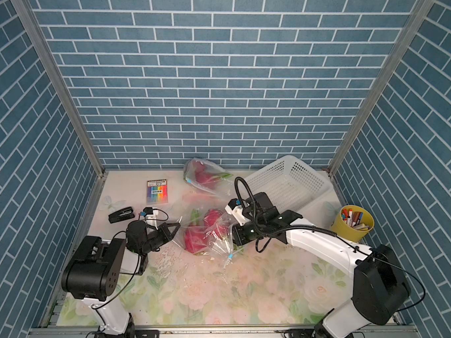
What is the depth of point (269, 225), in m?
0.651
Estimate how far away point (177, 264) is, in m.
0.922
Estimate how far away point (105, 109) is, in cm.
100.9
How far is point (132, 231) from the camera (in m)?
0.751
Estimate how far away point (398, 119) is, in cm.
84.2
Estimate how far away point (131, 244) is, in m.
0.757
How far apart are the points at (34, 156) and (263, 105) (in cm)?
85.6
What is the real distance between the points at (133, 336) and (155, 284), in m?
0.197
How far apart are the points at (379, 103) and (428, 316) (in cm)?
75.3
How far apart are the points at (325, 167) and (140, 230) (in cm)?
100.9
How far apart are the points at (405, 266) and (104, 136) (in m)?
1.279
